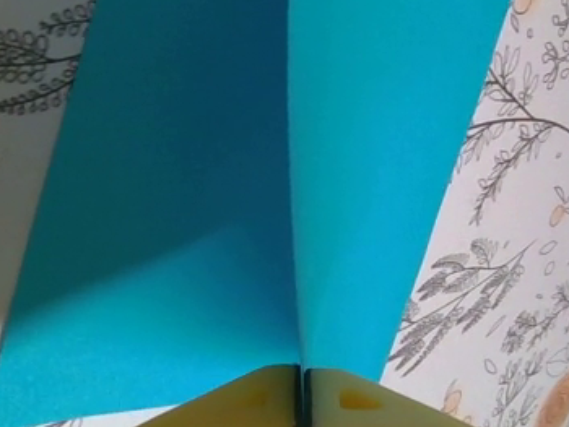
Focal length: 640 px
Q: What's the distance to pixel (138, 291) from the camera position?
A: approx. 10.7 centimeters
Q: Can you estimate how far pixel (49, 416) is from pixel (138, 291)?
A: approx. 2.7 centimeters
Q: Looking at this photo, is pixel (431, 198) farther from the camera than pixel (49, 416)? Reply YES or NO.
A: YES
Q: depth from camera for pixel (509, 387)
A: approx. 24.9 centimeters
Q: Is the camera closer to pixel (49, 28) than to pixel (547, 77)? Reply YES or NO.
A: YES
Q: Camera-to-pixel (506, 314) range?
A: approx. 22.3 centimeters
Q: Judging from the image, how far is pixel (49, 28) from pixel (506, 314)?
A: approx. 18.5 centimeters
